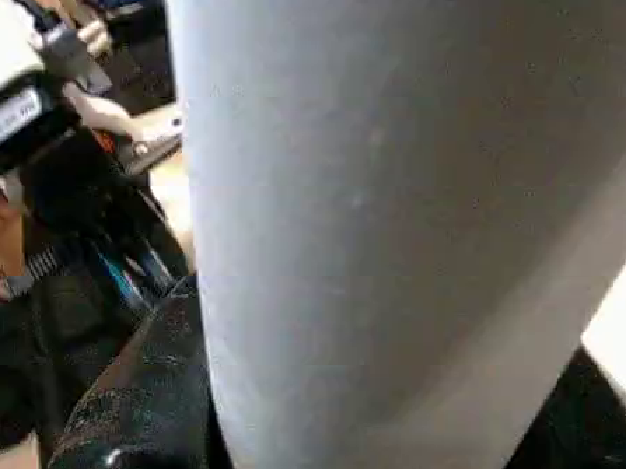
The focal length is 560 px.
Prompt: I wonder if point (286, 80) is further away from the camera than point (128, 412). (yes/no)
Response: no

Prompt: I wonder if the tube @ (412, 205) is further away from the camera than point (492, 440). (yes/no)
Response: no

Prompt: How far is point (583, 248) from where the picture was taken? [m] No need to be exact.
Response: 0.05m

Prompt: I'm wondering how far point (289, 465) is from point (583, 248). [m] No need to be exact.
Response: 0.04m

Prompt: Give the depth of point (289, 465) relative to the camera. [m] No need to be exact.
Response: 0.07m

